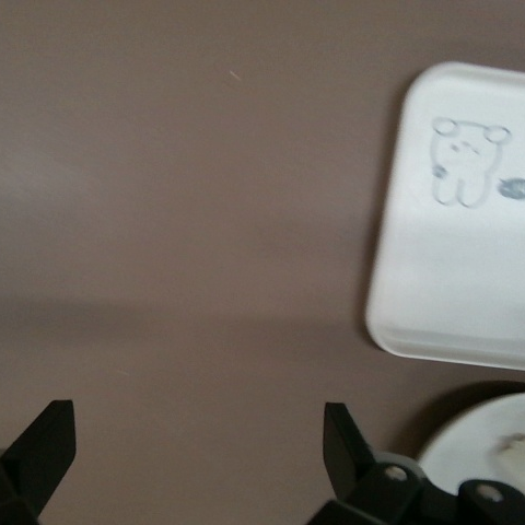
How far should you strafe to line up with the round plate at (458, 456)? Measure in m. right 0.205 m
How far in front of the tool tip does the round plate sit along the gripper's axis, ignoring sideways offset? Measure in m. 0.177 m
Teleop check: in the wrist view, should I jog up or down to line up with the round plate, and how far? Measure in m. down 0.112 m
